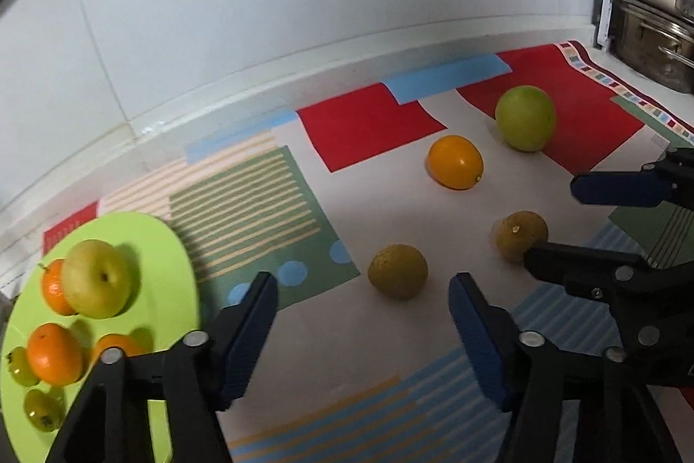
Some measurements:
Was the camera aimed too far right to have the small orange fruit at (453, 159) centred?
Answer: no
As a diptych made by cutting this image in two, which panel shows the part of the green plate at (163, 309), left or right?
Answer: left
Trimming one side off the image so that the green plate at (163, 309) stays in, which side goes, the right or left?
Answer: right
